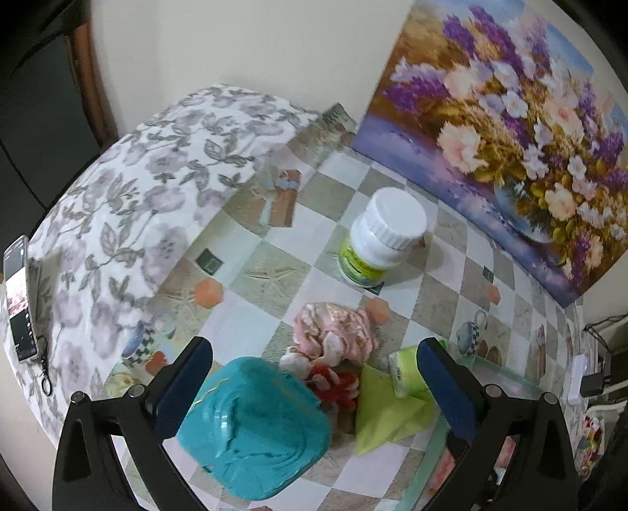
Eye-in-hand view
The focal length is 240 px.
Input: What is the depth value of the pink floral scrunchie at (334, 334)? Reply in plain English.
Output: The camera is 202 millimetres from the pink floral scrunchie at (334, 334).
Input: depth from camera for the teal spongy block at (255, 429)
Reply in plain English.
Output: It's roughly 106 millimetres from the lens.
Input: Please tell me whether the folded green cloth at (389, 417) or the floral pillow at (137, 196) is farther from the camera. Reply in plain English.
Output: The floral pillow.
Input: What's the camera depth reading for the flower painting at (491, 137)? Reply in plain English.
Output: 249 millimetres, roughly.
